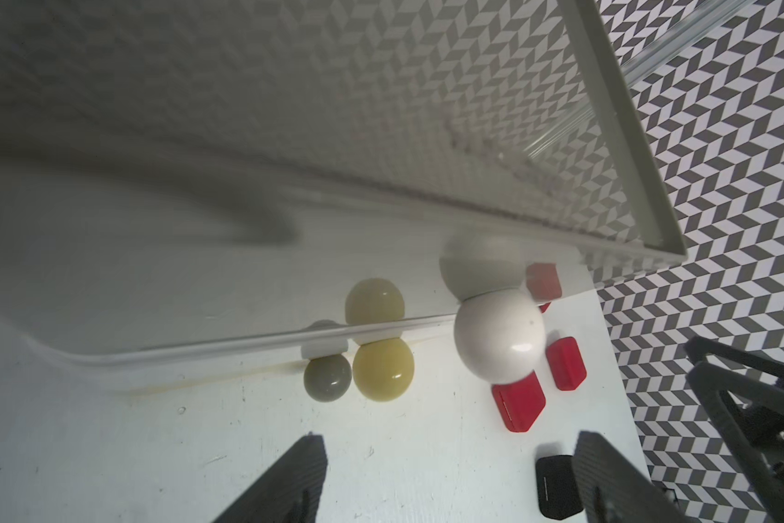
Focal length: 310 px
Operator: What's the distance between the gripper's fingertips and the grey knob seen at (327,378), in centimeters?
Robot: 12.3 cm
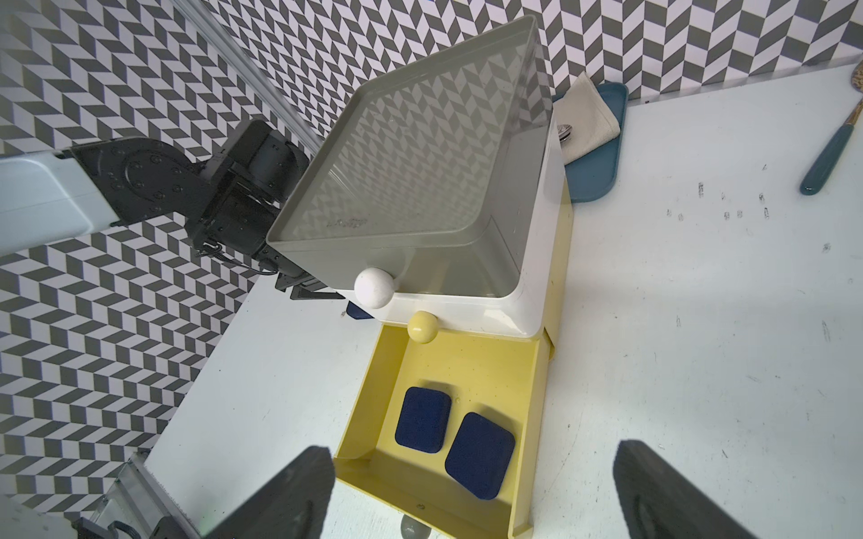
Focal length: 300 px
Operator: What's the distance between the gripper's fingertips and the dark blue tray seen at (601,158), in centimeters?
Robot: 42.6 cm
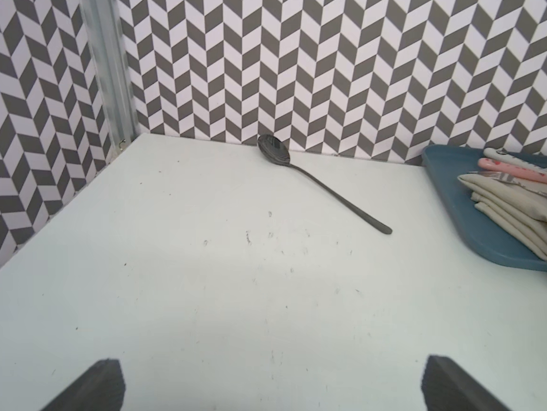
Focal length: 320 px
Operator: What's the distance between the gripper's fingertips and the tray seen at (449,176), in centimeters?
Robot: 39.1 cm
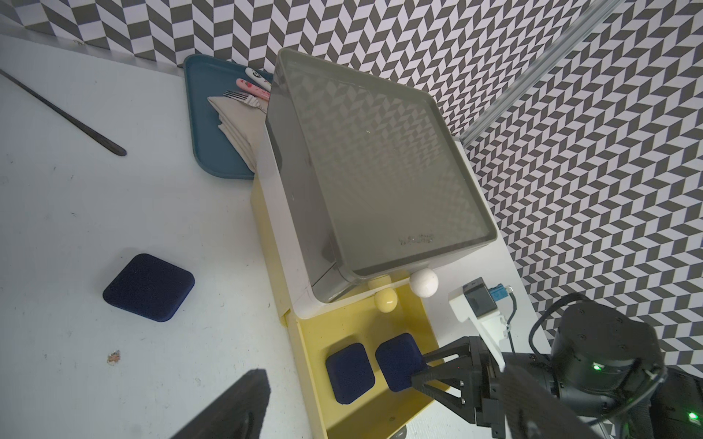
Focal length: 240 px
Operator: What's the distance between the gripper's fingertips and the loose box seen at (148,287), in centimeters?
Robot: 29.3 cm
